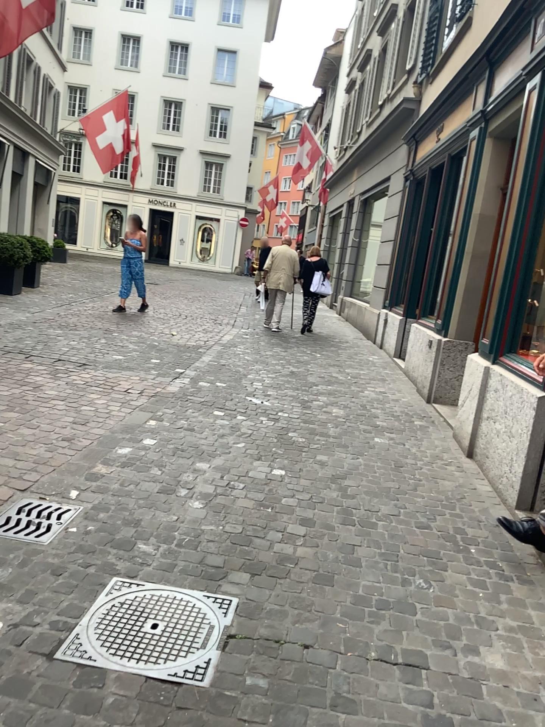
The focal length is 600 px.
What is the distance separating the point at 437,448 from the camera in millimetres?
4578

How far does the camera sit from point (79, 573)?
2416 mm

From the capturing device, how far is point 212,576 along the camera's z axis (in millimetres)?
2490

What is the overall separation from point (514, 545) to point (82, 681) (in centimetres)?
218

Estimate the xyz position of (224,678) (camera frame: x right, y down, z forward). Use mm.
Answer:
(-150, 1026, 1915)

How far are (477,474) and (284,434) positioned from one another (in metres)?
1.38

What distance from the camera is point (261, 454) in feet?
13.2

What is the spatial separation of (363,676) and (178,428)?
8.41ft

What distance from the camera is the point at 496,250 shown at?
4652 millimetres

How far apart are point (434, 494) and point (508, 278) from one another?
1.86 meters

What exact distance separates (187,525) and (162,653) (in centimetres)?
94

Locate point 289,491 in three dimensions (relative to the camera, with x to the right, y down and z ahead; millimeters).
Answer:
(104, 783, 3479)

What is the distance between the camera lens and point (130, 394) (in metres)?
4.95

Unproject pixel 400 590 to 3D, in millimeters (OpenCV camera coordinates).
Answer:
(541, 988, 2535)

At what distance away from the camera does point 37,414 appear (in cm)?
417

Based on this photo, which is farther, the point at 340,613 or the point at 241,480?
the point at 241,480

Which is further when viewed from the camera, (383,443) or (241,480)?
(383,443)

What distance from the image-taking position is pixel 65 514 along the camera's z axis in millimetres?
2877

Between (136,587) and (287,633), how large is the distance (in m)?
0.62

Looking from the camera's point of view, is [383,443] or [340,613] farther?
[383,443]

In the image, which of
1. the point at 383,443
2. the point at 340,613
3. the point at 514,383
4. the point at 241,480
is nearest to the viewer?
the point at 340,613

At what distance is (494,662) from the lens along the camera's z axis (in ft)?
7.07

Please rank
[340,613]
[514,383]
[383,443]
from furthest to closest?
[383,443] > [514,383] > [340,613]
